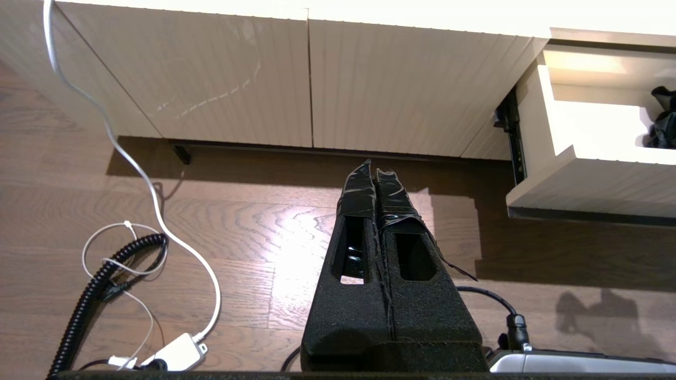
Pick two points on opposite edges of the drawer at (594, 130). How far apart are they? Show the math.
Real span ≈ 23.0 cm
Edges: (590, 211), (600, 48)
Span in pixels = √((600 − 590)² + (211 − 48)²) = 163 px
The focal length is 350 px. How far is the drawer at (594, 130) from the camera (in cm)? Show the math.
Depth = focal length × real span / span in pixels = 350 × 23.0 / 163 = 49.4 cm
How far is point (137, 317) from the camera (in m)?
0.712
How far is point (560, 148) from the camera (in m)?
0.442
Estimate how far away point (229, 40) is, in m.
0.454
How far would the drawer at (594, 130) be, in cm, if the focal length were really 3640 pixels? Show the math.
Depth = focal length × real span / span in pixels = 3640 × 23.0 / 163 = 513.6 cm
